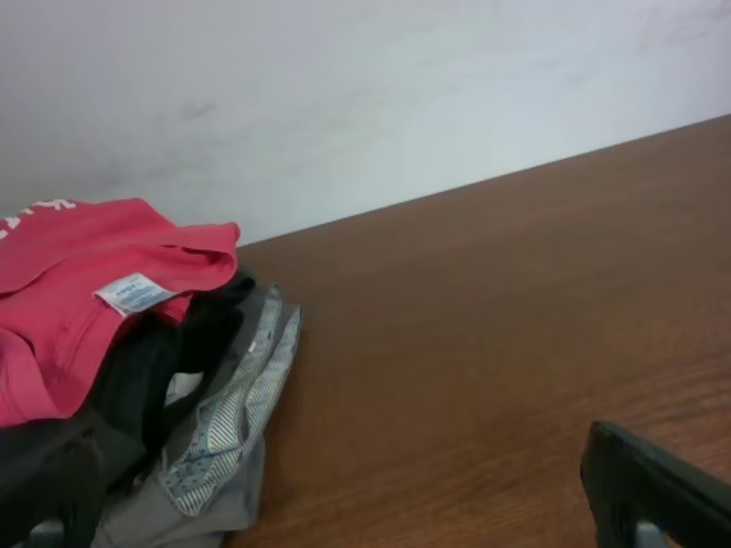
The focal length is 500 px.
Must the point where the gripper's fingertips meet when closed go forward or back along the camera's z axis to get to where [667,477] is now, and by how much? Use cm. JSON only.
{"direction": "back", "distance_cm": 2.2}

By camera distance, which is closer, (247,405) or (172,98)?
(247,405)

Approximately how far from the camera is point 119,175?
555 mm

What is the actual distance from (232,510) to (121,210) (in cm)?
24.5

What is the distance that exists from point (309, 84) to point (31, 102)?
11.65 inches

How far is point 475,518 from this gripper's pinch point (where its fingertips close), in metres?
0.196

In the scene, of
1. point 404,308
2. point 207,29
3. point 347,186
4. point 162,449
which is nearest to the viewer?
point 162,449

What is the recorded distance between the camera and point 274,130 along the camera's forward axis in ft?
1.869

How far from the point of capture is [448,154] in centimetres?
62.7

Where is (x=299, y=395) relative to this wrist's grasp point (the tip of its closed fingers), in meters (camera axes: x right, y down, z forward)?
(-0.044, 0.055, 0.266)

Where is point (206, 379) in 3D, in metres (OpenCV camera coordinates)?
(-0.108, 0.072, 0.331)

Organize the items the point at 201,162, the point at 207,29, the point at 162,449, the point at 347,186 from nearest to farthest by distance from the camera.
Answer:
the point at 162,449
the point at 207,29
the point at 201,162
the point at 347,186

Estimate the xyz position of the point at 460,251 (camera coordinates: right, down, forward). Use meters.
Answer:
(0.094, -0.022, 0.498)

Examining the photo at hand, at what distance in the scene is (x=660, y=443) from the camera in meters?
0.275

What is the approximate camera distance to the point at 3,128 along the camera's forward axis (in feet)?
1.672

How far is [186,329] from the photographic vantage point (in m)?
0.341

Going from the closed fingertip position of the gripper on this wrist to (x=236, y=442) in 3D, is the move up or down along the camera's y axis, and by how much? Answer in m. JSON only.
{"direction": "down", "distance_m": 0.064}

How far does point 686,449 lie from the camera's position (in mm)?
269

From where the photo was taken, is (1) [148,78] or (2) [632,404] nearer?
(2) [632,404]

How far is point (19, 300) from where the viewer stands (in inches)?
10.68

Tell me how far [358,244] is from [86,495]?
1.577 feet

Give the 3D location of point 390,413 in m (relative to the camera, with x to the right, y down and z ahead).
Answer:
(0.016, 0.093, 0.330)

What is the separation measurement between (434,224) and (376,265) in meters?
0.099

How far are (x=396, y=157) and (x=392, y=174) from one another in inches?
0.85

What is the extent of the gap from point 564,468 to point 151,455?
223 mm

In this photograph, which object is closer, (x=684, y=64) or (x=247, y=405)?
(x=247, y=405)

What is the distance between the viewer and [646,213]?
494 millimetres
